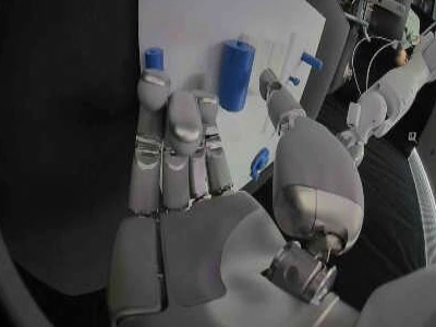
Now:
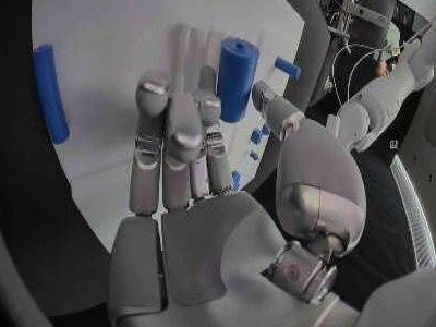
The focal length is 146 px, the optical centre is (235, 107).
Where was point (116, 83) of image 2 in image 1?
[194, 77]
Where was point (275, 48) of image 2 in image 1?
[300, 45]
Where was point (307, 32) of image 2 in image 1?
[327, 27]
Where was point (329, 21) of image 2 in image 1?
[348, 8]
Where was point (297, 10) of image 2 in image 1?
[316, 8]
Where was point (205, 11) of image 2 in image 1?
[254, 23]
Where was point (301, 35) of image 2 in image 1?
[322, 31]
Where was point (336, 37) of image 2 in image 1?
[355, 25]
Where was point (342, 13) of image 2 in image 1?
[361, 0]
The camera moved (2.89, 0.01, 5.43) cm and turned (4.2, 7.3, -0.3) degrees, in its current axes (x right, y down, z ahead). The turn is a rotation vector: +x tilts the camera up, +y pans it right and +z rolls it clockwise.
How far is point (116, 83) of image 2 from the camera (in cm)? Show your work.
Match in image 1: (194, 77)
Lens distortion: too large to triangulate
Depth ~ 8.8 cm
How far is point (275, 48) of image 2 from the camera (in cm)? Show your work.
Match in image 1: (300, 45)
Lens distortion: too large to triangulate
Depth ~ 22.8 cm
